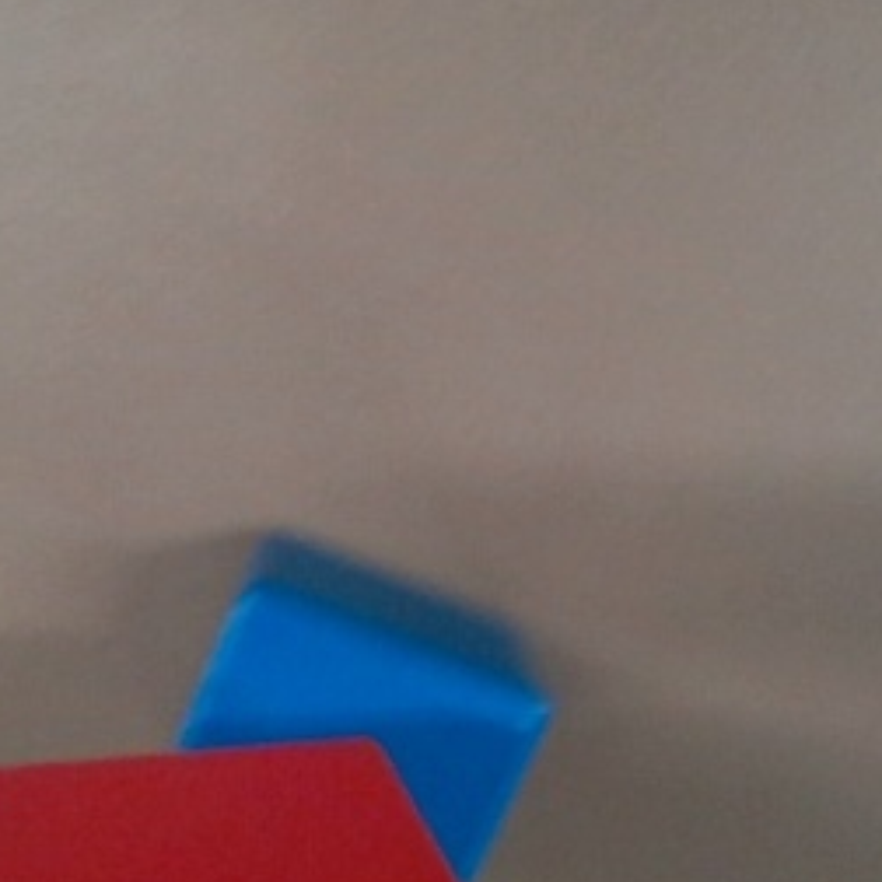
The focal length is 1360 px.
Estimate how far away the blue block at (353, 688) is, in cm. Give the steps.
True size: about 5.0 cm
Edge pixels: (225, 628), (526, 771)
Apparent size = sqrt((526 - 225)^2 + (771 - 628)^2) = 333 px
Distance from the camera = focal length * true size / apparent size = 1360 * 5.0 / 333 = 20.4 cm
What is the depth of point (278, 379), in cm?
24.3
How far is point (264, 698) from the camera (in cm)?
20.2
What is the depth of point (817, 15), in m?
0.229
